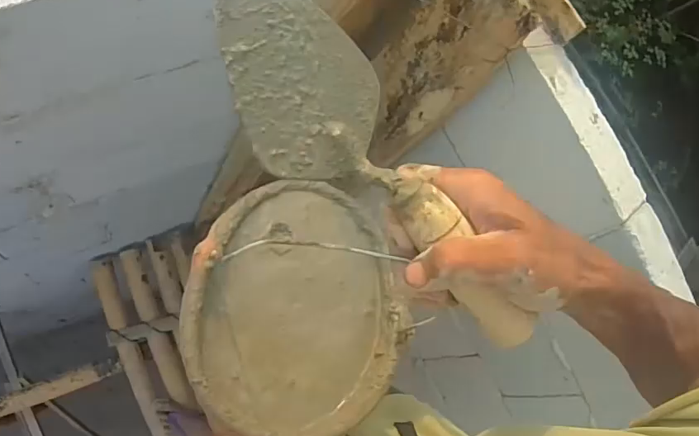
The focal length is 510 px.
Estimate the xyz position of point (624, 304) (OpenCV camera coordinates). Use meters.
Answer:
(0.173, 0.063, 0.290)

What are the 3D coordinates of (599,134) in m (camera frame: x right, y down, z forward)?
(0.297, -0.086, 0.547)

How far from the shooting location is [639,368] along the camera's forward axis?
345mm

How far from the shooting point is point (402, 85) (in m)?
0.705

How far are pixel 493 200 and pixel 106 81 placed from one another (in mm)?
470

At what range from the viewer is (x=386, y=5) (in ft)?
2.036

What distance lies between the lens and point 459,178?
11.25 inches

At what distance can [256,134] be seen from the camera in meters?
0.268

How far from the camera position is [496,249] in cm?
25.1

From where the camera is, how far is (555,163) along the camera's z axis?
57.7 cm

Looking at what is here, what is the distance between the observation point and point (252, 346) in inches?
17.43

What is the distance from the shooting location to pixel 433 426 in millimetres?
619

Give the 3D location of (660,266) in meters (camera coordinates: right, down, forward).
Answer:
(0.372, 0.078, 0.535)
